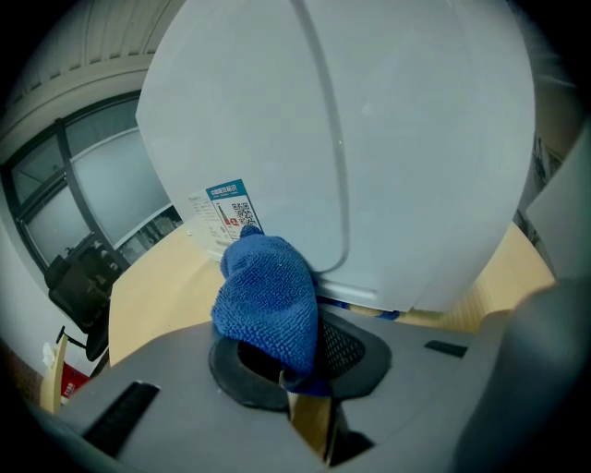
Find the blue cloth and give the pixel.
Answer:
(266, 297)

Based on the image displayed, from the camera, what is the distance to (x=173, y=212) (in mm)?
1742
